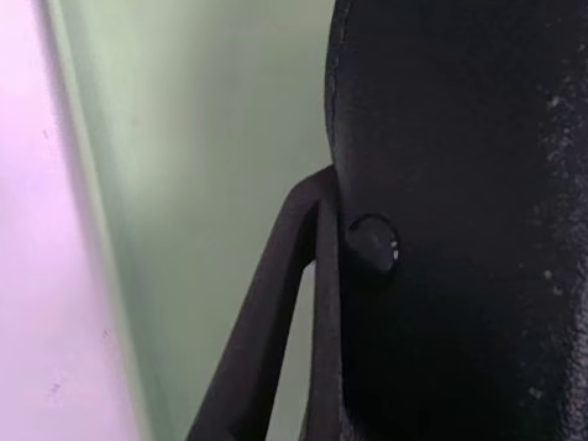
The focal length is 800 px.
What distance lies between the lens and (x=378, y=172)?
0.297 ft

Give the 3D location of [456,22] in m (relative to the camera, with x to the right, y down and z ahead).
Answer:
(0.017, -0.021, 0.083)

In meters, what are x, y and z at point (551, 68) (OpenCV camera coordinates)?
(0.025, -0.015, 0.076)

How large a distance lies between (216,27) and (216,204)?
46mm

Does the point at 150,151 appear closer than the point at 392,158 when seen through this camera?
No

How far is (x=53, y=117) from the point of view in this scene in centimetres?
20.4

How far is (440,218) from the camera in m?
0.085

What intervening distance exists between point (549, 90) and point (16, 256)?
0.151 meters

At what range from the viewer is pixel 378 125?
90 mm

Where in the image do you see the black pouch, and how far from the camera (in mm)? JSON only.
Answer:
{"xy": [500, 98], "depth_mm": 80}

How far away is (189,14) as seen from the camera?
0.204 m

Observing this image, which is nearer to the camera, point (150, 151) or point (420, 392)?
point (420, 392)

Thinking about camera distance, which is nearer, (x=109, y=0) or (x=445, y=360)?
(x=445, y=360)

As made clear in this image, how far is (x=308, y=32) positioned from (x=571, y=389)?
5.55 inches

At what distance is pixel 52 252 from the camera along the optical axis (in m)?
0.196

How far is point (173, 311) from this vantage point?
0.187 m

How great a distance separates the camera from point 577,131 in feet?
0.246

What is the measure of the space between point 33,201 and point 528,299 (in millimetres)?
148
